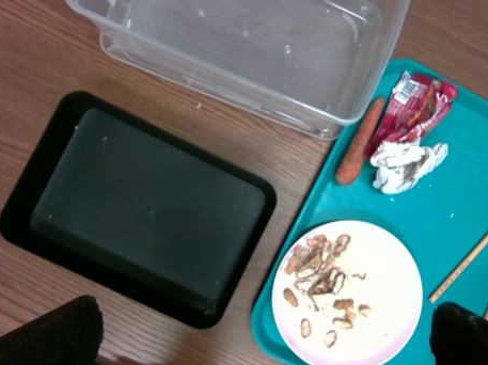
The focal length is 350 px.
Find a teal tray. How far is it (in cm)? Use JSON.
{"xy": [439, 217], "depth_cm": 45.3}
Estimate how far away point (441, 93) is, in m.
0.431
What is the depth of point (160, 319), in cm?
42.3
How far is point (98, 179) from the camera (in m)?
0.419
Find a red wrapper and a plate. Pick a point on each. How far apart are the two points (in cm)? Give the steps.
Red wrapper: at (420, 105), depth ~ 43.9 cm
Plate: at (377, 255), depth ~ 43.4 cm
Gap in the image plane ~ 19.8 cm
Depth gap = 43.9 - 43.4 = 0.5 cm
Straight-line distance = sqrt(gap in the image plane**2 + depth gap**2) = sqrt(19.8**2 + 0.5**2) = 19.8 cm
